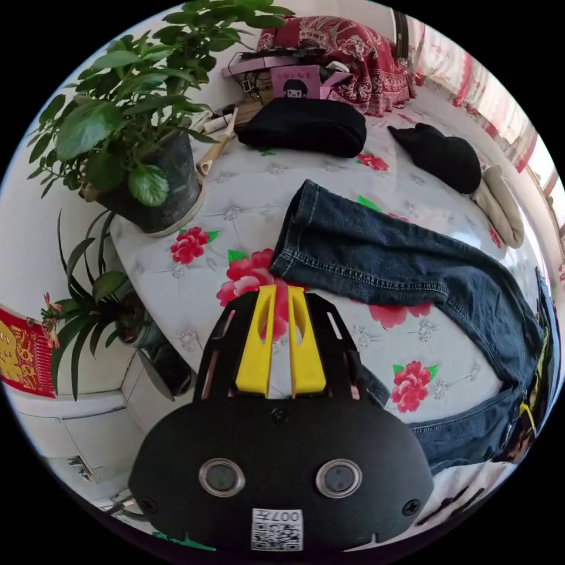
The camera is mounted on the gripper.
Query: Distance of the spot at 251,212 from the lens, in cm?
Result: 27.2 centimeters
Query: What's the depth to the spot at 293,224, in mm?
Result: 234 millimeters
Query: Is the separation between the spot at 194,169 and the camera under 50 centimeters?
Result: yes
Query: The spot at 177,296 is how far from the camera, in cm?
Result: 23.3 centimeters
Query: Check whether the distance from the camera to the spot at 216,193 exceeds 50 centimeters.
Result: no
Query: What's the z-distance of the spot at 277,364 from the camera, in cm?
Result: 19.6 centimeters
